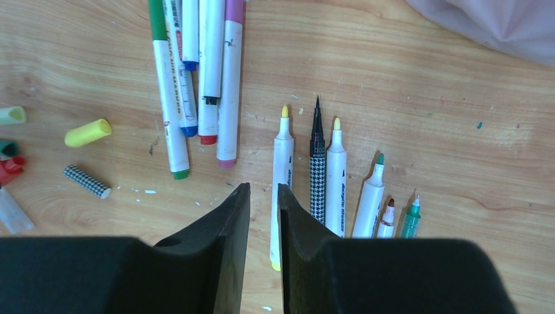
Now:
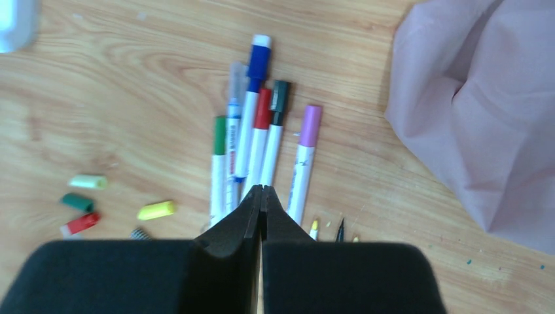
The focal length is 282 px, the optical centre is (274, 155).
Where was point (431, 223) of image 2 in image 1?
[427, 83]
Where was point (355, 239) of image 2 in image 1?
[337, 124]
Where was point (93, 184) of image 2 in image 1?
[7, 116]
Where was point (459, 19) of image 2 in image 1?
out of view
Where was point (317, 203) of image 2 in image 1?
[284, 85]
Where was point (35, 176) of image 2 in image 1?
out of view
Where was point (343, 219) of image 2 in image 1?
[317, 99]
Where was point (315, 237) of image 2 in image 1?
[286, 129]
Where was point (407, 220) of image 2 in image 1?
[397, 86]
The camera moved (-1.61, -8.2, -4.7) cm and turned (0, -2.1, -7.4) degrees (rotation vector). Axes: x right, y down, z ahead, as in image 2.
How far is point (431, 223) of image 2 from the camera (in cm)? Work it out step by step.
In image 1: (427, 83)
Lens distortion: small
Without the rotation = (427, 83) rotated by (0, 2.1, 7.4) degrees = (449, 103)
Disparity in y = 103 - 223 = -120 px
Pixels from centre = 103 - 155 = -52 px
Depth = (focal length * move down - pixels from centre * move ahead) / disparity = (282 * (-8.2) - (-52) * (-4.7)) / (-120) = (-2312.4 - 244.4) / (-120) = -2556.8 / (-120) = 21.3 cm
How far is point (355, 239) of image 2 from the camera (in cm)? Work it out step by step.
In image 1: (337, 124)
Lens distortion: small
Without the rotation = (337, 124) rotated by (0, 2.1, 7.4) degrees = (351, 133)
Disparity in y = 133 - 239 = -106 px
Pixels from centre = 133 - 155 = -22 px
Depth = (focal length * move down - pixels from centre * move ahead) / disparity = (282 * (-8.2) - (-22) * (-4.7)) / (-106) = (-2312.4 - 103.4) / (-106) = -2415.8 / (-106) = 22.8 cm
